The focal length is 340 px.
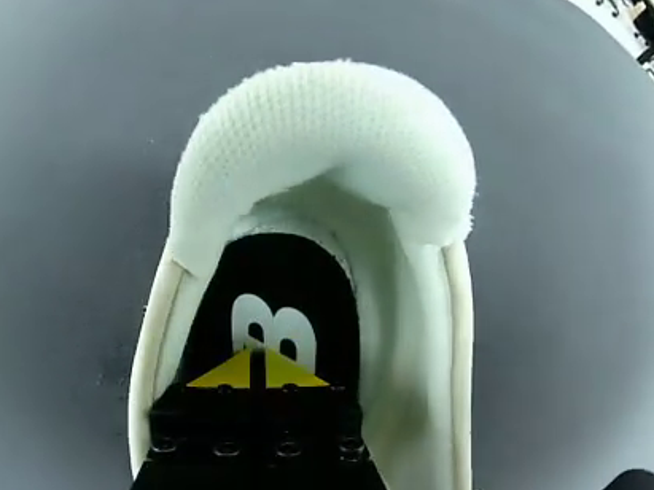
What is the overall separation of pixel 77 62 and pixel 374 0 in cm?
20.0

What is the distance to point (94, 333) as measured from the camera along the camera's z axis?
125mm

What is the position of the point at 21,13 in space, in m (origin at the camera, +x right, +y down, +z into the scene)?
(-0.238, -0.192, 0.136)

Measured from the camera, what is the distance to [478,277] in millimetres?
164

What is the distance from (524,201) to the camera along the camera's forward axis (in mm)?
177

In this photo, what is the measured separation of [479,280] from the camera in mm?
164

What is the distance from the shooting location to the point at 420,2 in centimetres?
19.1

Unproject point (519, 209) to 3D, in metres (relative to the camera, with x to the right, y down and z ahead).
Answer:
(0.116, -0.019, 0.176)

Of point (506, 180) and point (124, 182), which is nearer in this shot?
point (124, 182)

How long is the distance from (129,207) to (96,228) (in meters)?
0.02

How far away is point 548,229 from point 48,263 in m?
0.28

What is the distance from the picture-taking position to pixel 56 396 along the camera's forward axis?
0.12 m

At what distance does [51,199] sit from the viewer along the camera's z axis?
129 mm

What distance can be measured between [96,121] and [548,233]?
271 millimetres

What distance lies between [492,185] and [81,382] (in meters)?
0.24

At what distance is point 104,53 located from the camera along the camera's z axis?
14.5 cm

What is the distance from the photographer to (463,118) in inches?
6.98

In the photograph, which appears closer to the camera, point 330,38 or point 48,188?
point 48,188

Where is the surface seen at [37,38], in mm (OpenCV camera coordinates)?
(-198, -148, 137)

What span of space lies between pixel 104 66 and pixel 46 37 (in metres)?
0.07

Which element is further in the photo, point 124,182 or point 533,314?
point 533,314
